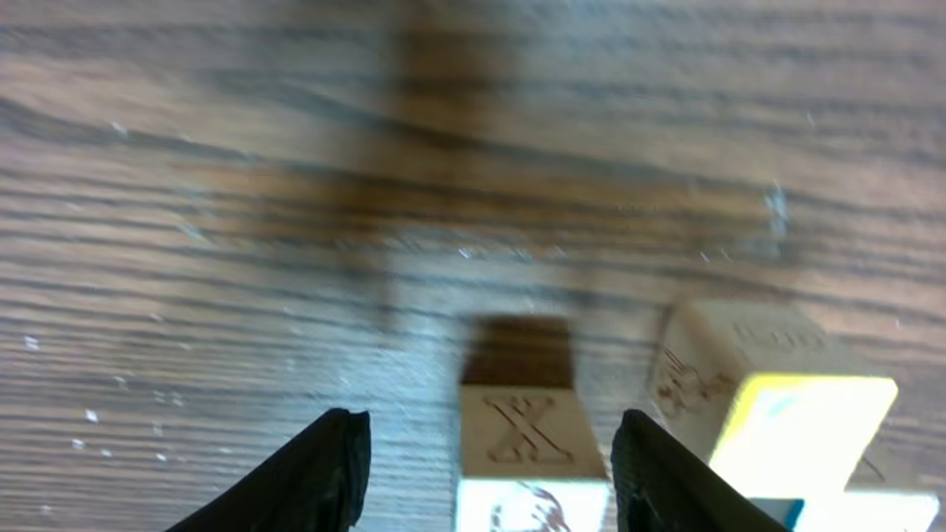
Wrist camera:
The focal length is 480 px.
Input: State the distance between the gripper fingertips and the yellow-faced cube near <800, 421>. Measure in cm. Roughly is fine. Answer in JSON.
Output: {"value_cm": 6}
